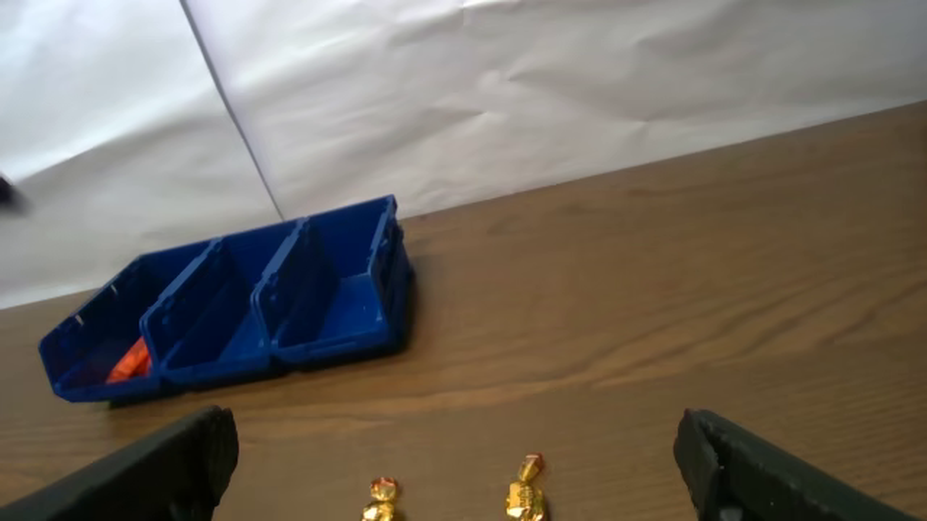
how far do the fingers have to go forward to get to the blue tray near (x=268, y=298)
About 24.4cm along the axis.
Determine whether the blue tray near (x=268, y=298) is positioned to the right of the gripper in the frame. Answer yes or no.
no
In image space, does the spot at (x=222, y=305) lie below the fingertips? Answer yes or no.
No.
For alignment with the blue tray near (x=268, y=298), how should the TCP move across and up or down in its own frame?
You'd move 15.9cm left and 12.9cm down.
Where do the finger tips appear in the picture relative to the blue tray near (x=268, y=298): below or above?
The finger tips appear below the blue tray near (x=268, y=298) in the picture.
